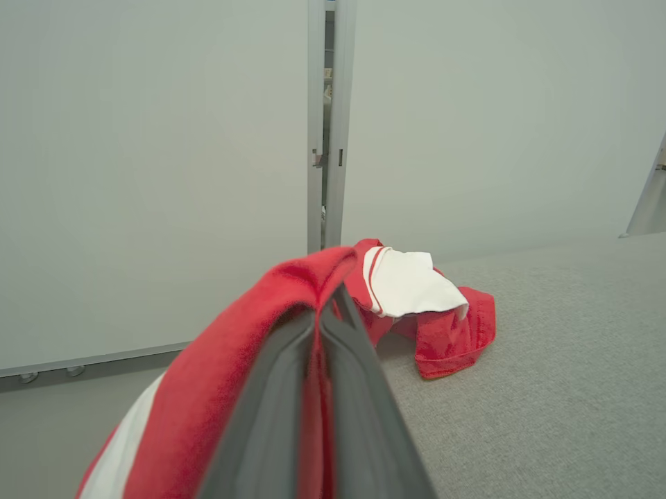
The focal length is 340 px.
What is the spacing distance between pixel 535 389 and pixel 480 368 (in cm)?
4.6

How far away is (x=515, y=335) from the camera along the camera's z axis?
0.373m

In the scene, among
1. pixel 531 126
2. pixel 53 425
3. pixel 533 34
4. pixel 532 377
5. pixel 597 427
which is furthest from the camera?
pixel 531 126

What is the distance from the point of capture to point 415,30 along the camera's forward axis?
2.153 ft

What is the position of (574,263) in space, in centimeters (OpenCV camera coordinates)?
(36.7, 2.2, 53.9)

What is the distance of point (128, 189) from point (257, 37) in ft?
1.169

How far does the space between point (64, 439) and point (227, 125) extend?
0.679 m

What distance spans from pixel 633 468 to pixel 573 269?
329 millimetres

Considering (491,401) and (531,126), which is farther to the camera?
(531,126)

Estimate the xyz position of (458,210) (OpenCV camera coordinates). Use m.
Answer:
(0.305, -0.096, 0.858)

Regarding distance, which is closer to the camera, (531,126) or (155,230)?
(155,230)

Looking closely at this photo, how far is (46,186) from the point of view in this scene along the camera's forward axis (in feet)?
1.791

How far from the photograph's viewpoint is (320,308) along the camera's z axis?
84mm

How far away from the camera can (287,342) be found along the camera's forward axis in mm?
75

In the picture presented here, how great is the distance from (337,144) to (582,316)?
0.498 metres

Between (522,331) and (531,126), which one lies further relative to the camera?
(531,126)

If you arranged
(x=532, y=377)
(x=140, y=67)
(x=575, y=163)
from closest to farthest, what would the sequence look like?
(x=532, y=377), (x=140, y=67), (x=575, y=163)

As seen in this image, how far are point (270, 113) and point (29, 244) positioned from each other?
510 mm

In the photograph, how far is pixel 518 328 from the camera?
0.384 m

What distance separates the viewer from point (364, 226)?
31.22 inches

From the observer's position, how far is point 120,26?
0.497m

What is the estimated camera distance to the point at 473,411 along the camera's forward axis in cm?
29.0

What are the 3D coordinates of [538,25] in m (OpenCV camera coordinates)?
(0.436, -0.475, 0.733)
